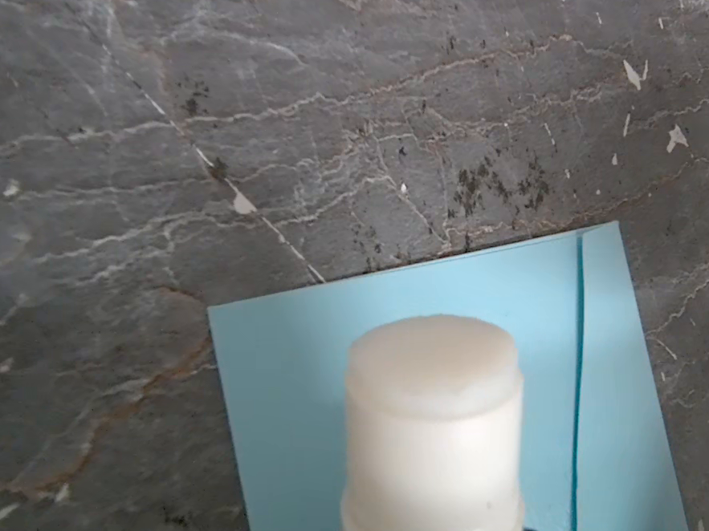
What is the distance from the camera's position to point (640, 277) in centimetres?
14.7

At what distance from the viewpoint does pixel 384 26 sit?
0.131m

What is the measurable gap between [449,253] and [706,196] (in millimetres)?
102

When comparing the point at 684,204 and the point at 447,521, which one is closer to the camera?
the point at 447,521

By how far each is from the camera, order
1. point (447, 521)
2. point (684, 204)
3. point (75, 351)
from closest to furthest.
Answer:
1. point (447, 521)
2. point (75, 351)
3. point (684, 204)

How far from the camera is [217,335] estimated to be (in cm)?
10.7

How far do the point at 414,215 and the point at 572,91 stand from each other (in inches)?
2.59

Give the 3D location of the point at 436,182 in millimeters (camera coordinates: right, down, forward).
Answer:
(21, -19, 129)

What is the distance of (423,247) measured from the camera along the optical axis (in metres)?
0.125

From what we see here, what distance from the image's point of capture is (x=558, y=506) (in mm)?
124

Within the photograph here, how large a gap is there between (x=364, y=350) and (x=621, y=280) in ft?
0.347

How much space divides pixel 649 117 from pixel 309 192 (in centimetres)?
11.5

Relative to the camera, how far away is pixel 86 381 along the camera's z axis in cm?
10.0

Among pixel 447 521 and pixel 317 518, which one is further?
pixel 317 518

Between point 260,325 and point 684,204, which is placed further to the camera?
point 684,204

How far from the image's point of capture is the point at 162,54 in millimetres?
113

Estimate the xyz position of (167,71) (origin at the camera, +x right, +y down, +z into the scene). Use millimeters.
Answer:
(-36, -36, 113)

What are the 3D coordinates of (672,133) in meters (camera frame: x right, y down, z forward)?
(0.104, -0.040, 0.162)

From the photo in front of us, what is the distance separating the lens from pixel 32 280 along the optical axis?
3.95 inches

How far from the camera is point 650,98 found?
161 millimetres

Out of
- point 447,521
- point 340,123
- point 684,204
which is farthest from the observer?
point 684,204

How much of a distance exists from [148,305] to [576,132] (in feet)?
0.386

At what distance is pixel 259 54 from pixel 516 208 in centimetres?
7.0
